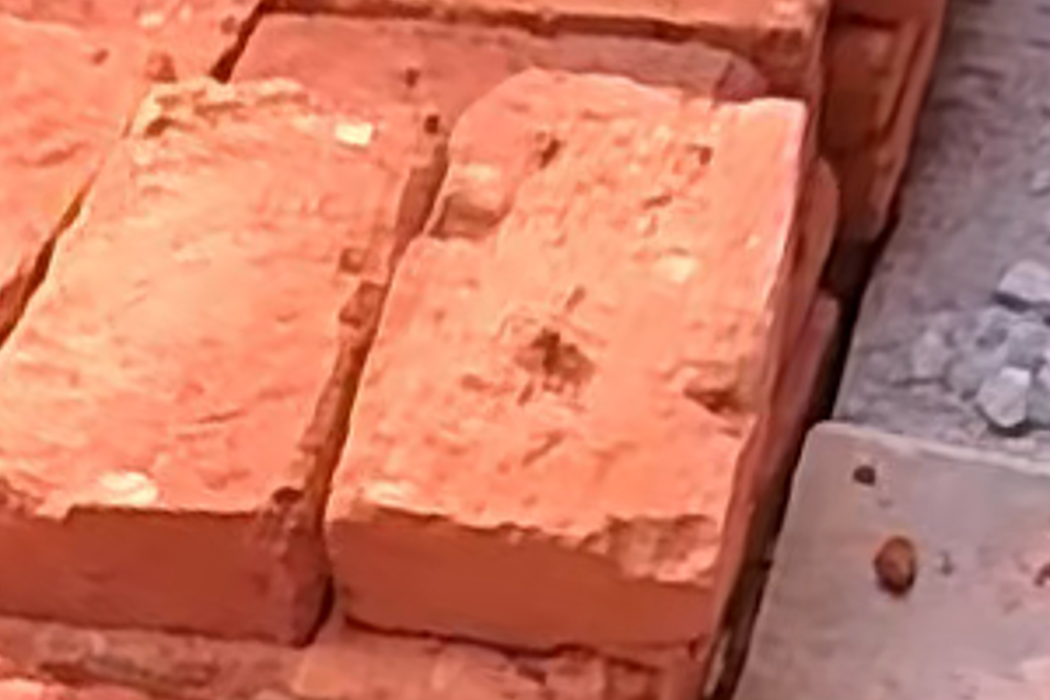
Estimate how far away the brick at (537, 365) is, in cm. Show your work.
Opposite edges: (620, 76), (503, 650)
True span ≈ 17.4 cm
Apparent span = √((620 − 503)² + (650 − 76)²) = 586 px
Focal length ≈ 2100 px
Depth = focal length × true span ÷ apparent span = 2100 × 17.4 ÷ 586 = 62.4 cm
